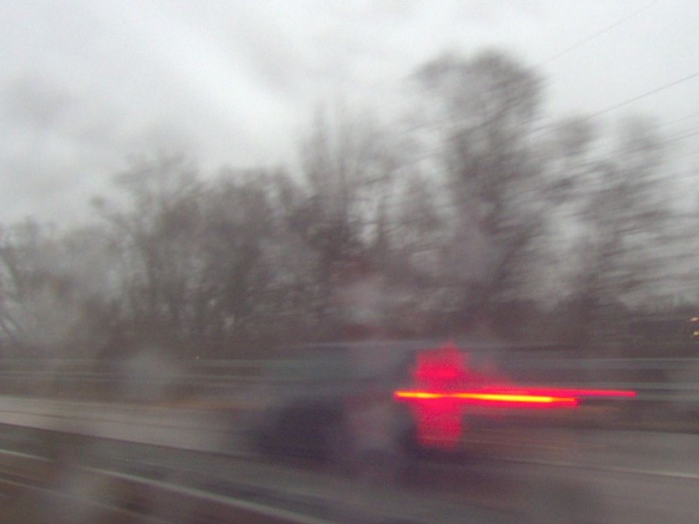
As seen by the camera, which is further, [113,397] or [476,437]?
[113,397]

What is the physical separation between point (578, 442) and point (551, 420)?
0.29 meters

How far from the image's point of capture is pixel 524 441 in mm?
6666

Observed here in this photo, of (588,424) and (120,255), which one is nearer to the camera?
(588,424)

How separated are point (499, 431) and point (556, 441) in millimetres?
566

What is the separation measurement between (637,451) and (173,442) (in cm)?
849

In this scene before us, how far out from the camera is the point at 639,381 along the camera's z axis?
6343mm

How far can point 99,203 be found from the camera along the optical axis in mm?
53361

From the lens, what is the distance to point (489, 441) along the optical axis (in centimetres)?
680

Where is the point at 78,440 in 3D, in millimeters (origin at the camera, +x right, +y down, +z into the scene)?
(-4353, 2829, 13379)

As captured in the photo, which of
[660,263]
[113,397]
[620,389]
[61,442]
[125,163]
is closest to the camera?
[620,389]

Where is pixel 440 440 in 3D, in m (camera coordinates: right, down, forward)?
(0.85, 1.61, 7.33)

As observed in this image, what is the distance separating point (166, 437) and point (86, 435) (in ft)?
5.68

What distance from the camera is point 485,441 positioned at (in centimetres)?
683

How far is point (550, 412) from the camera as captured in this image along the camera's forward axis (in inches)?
258

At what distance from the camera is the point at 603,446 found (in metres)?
6.20

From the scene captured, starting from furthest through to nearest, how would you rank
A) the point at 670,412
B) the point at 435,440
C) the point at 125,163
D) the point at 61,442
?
the point at 125,163 → the point at 61,442 → the point at 435,440 → the point at 670,412

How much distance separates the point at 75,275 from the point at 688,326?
103 feet

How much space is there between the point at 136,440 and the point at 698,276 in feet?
37.5

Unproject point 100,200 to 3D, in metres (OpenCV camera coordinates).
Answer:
(-15.49, -3.64, 53.08)

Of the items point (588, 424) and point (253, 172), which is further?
point (253, 172)

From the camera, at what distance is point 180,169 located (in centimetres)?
5326

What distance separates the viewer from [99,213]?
5176cm
